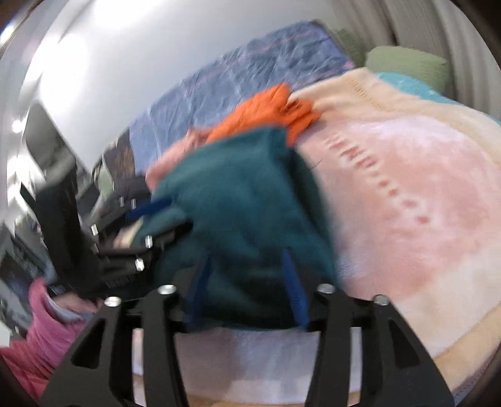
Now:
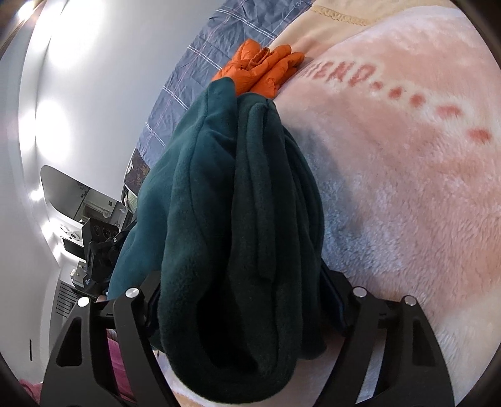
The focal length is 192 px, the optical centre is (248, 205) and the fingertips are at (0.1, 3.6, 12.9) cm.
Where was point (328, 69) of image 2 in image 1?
[344, 146]
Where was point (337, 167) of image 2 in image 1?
[335, 215]
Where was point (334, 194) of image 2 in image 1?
[330, 230]
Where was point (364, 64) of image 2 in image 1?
[371, 154]
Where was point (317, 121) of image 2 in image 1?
[327, 181]
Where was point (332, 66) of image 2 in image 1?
[347, 145]
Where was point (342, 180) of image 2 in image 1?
[337, 223]
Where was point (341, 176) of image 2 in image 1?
[337, 221]
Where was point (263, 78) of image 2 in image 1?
[290, 126]
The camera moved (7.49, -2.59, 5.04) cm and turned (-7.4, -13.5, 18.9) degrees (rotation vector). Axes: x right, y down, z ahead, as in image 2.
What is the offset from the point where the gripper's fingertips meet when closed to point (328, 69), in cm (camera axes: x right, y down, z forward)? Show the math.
Match in image 1: (344, 146)
Lens distortion: too large to triangulate
Estimated depth ≈ 15.9 cm
Right of the camera ≈ 8.8 cm
Down from the camera ≈ -14.8 cm
From the fingertips = (right, down, depth) − fingertips = (8.8, -14.8, 15.9) − (0.1, 3.6, 12.9) = (8.7, -18.4, 3.0) cm
Would closing now pinch that exact spot? no
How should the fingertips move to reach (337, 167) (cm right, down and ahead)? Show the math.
Match in image 1: (335, 215)
Lens distortion: too large to triangulate
Estimated depth ≈ 12.2 cm
Right of the camera ≈ 6.2 cm
Down from the camera ≈ -2.6 cm
From the fingertips = (right, down, depth) − fingertips = (6.2, -2.6, 12.2) − (0.1, 3.6, 12.9) = (6.1, -6.2, -0.7) cm
Would closing now pinch that exact spot? no
